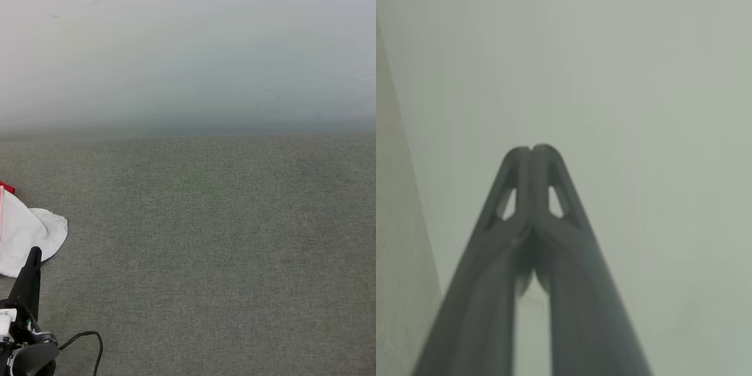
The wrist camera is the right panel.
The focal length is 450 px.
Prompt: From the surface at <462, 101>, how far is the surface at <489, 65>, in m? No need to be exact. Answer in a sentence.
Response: As the crow flies, the surface at <462, 101> to the surface at <489, 65> is 0.07 meters.

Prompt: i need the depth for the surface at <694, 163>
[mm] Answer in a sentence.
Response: The surface at <694, 163> sits 707 millimeters from the camera.

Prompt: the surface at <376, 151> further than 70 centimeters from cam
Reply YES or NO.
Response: NO

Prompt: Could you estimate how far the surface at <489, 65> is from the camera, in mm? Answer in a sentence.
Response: The distance from the camera to the surface at <489, 65> is 588 millimeters.

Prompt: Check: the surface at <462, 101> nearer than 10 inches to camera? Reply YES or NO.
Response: NO

